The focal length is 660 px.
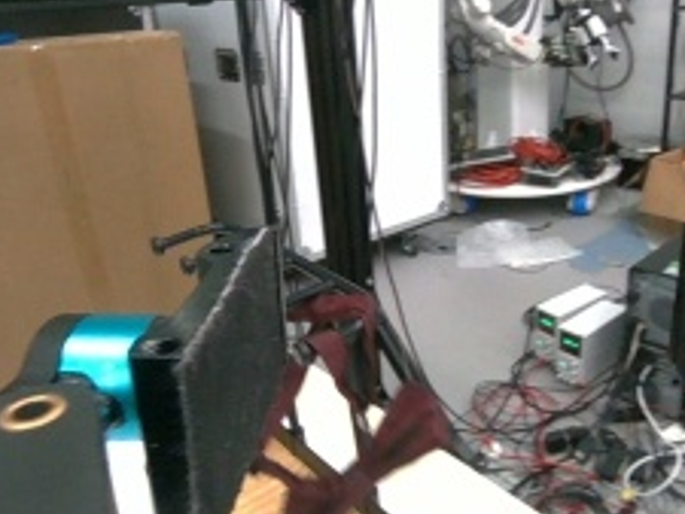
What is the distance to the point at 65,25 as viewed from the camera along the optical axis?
6.458 ft

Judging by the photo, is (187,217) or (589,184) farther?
(589,184)

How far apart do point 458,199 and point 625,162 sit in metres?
0.874

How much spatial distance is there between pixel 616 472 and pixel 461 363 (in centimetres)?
58.0

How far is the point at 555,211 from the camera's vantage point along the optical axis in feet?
9.517

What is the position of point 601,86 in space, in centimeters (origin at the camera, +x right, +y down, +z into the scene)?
(137.4, -90.5, 336.6)

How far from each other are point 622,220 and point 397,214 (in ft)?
3.251

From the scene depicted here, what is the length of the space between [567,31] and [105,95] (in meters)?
2.014

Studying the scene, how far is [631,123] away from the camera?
10.787ft

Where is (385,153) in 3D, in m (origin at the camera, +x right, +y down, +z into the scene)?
(0.163, -0.382, 2.427)

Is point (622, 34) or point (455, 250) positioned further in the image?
point (622, 34)

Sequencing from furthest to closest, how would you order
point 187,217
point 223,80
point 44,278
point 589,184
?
1. point 589,184
2. point 223,80
3. point 187,217
4. point 44,278

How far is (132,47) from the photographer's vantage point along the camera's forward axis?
1842 mm

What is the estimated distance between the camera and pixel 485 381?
5.725ft

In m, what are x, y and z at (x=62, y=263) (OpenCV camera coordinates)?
(-0.763, 0.015, 1.904)

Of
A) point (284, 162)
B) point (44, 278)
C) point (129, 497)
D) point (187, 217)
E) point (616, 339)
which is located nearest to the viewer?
point (129, 497)

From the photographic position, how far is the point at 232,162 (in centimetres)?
238.5

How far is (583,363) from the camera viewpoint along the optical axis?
5.346ft

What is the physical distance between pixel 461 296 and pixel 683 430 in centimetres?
93.0

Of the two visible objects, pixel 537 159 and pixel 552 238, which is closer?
pixel 552 238

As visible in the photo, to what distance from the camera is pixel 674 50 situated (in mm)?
2827

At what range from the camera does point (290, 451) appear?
1.687ft

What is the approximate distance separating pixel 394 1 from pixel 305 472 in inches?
81.03
